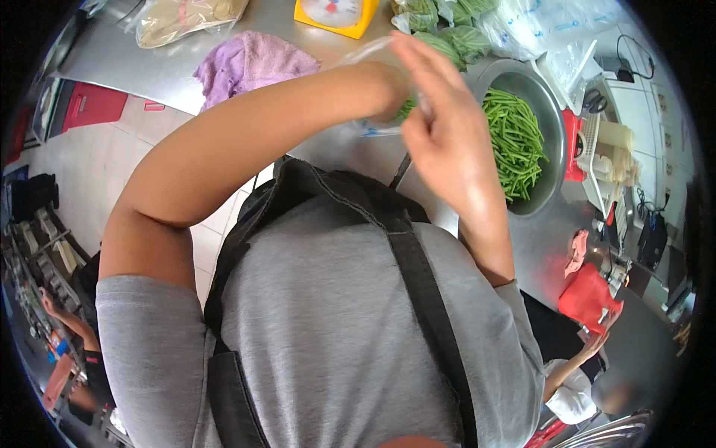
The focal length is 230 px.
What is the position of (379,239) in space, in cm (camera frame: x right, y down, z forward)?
(2.4, 0.5, 19.9)

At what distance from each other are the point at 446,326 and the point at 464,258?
6.8cm

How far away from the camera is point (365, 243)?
192mm

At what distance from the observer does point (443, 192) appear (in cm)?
16.0

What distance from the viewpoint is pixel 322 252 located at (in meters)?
0.174

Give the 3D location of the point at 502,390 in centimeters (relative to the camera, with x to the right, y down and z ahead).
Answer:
(12.7, 13.2, 12.6)

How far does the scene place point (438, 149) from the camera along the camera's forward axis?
14.4 centimetres

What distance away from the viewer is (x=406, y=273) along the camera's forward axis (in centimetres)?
16.7

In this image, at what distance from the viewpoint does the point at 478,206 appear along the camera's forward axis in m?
0.158

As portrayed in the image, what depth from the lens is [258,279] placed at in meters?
0.145

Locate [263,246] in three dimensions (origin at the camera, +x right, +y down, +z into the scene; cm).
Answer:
(-6.5, 1.0, 16.3)

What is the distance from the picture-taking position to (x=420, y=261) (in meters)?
0.175

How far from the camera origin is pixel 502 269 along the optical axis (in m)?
0.235
